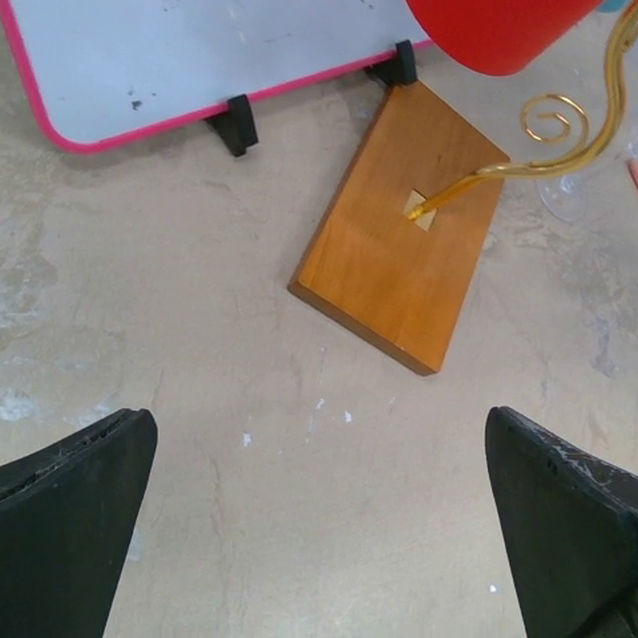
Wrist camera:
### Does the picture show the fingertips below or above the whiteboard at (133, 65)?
below

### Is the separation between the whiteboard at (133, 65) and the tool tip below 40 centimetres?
yes

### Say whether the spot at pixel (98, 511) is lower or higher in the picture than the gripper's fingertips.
lower

